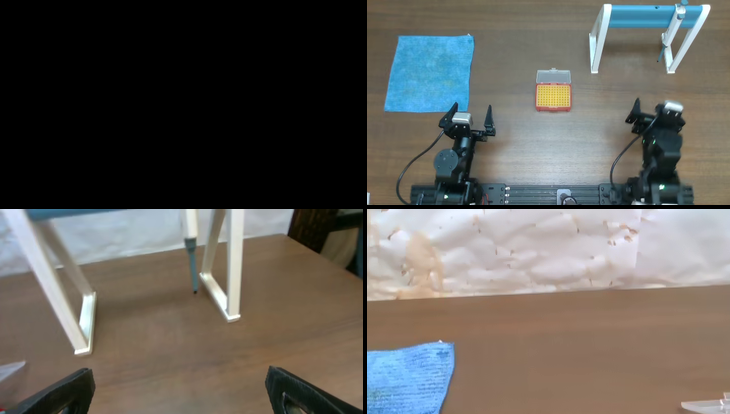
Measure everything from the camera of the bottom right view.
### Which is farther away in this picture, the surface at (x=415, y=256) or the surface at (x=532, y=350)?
surface at (x=415, y=256)

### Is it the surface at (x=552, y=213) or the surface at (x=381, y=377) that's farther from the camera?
surface at (x=552, y=213)

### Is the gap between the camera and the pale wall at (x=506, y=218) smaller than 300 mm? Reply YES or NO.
NO

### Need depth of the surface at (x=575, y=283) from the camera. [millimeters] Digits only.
638

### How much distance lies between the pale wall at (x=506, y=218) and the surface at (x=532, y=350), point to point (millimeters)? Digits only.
250

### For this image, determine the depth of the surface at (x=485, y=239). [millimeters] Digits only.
582

